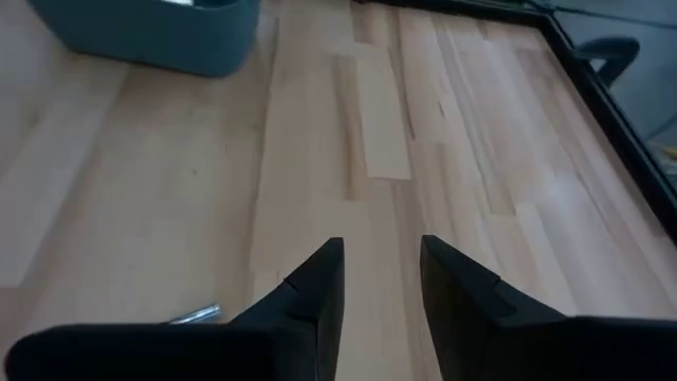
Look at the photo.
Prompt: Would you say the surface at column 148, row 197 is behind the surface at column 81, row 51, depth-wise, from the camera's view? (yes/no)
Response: no

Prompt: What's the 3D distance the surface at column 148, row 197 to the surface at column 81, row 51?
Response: 0.188 metres

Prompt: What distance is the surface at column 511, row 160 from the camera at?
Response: 0.349 metres

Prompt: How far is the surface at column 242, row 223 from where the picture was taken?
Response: 0.262 metres

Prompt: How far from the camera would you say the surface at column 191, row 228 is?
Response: 0.254 metres

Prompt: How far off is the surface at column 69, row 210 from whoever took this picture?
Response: 0.245 metres

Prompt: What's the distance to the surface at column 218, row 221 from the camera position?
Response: 0.260 metres

